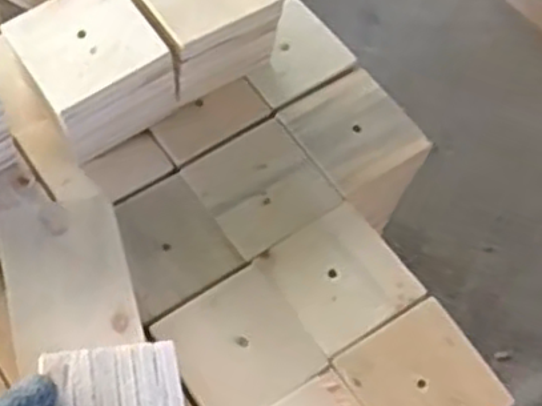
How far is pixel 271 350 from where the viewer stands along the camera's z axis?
0.568 metres

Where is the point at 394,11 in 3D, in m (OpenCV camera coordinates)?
(0.157, -0.245, 1.084)

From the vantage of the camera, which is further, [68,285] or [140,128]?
[140,128]

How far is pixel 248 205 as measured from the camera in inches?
24.51

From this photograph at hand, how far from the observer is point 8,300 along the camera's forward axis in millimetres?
545

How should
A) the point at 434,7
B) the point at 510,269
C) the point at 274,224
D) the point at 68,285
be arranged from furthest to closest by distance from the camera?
the point at 434,7 → the point at 510,269 → the point at 274,224 → the point at 68,285

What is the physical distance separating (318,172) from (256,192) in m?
0.052

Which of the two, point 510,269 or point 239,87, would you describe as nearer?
point 239,87

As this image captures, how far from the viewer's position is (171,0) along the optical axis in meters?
0.608

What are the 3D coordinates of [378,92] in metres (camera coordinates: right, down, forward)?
(0.086, -0.089, 0.681)

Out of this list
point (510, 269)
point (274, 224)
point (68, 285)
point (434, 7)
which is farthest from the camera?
point (434, 7)

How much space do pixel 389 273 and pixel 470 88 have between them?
49.6 centimetres

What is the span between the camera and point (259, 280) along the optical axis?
1.933 feet

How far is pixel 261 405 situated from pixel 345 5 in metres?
0.659

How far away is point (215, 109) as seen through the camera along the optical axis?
65.6cm

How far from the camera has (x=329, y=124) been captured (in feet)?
2.178

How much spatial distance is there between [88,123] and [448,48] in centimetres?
60.2

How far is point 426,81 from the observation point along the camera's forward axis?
40.53 inches

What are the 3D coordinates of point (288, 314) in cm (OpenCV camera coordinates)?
(1.2, 7.8, 58.3)

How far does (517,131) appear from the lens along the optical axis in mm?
1030

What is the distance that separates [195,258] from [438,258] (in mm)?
417

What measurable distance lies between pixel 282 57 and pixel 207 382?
0.280 metres

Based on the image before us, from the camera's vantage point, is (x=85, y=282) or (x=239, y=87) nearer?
(x=85, y=282)
